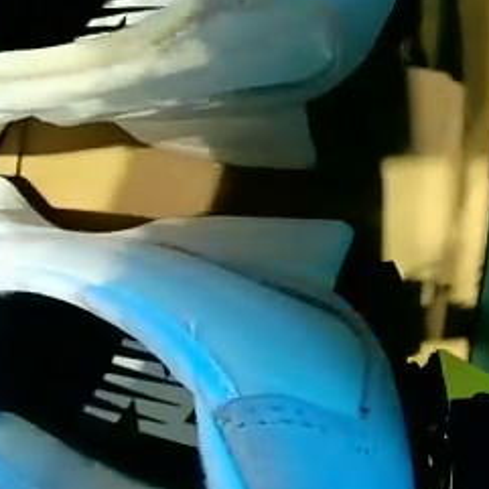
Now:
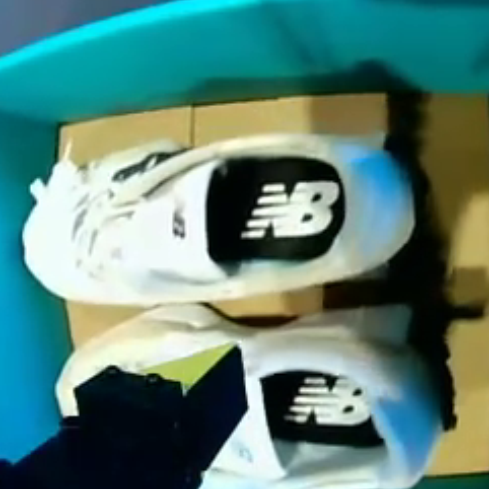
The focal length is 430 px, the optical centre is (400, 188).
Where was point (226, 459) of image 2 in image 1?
out of view
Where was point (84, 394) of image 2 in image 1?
on the gripper
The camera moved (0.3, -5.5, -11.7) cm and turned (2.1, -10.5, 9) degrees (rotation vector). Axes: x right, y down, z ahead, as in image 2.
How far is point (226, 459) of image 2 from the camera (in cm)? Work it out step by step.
Same point in image 1: out of view, so can't triangulate
Depth ≈ 17.8 cm
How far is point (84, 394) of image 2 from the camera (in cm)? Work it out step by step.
Same point in image 1: it moves with the camera, so can't triangulate
Depth ≈ 5.7 cm
